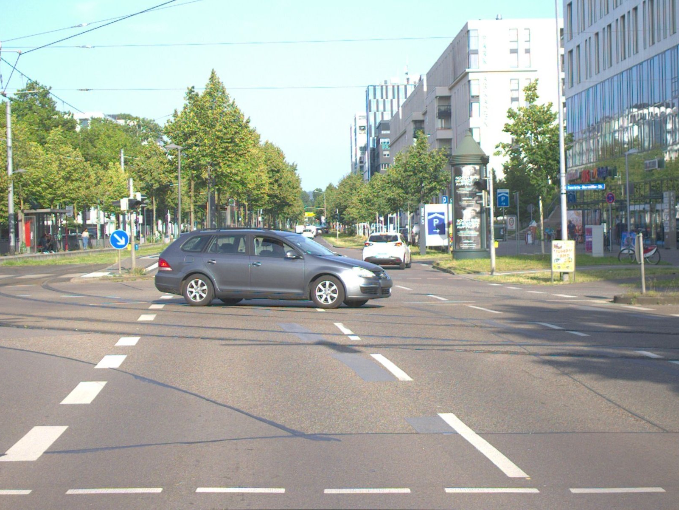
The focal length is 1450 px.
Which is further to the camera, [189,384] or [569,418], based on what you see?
[189,384]

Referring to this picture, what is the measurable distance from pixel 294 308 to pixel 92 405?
45.5ft

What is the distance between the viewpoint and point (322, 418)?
11.3 meters

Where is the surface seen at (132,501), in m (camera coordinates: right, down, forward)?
(-1.12, 1.32, 7.86)

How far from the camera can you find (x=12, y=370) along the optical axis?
14.9 metres

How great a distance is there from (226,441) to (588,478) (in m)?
2.66

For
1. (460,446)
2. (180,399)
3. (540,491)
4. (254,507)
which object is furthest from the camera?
(180,399)

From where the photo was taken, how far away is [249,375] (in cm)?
1434

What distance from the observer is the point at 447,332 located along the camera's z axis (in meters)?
19.6

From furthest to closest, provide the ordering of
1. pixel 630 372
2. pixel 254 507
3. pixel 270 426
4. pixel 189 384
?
pixel 630 372 → pixel 189 384 → pixel 270 426 → pixel 254 507

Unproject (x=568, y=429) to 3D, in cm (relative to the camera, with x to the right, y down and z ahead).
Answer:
(167, 126, 1064)

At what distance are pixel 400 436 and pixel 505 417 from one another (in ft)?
4.09

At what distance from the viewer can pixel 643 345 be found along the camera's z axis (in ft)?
58.6

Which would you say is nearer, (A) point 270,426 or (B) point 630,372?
(A) point 270,426

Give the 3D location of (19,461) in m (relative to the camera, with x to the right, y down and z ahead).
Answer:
(-2.05, 1.31, 9.29)

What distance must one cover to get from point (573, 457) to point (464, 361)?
20.1 feet

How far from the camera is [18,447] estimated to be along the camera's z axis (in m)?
10.0

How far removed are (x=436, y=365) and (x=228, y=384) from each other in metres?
2.58

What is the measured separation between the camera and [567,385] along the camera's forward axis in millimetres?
13351

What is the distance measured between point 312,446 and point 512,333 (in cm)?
997

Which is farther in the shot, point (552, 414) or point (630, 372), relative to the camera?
point (630, 372)

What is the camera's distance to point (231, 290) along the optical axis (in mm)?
27183

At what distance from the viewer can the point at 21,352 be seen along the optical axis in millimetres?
17177
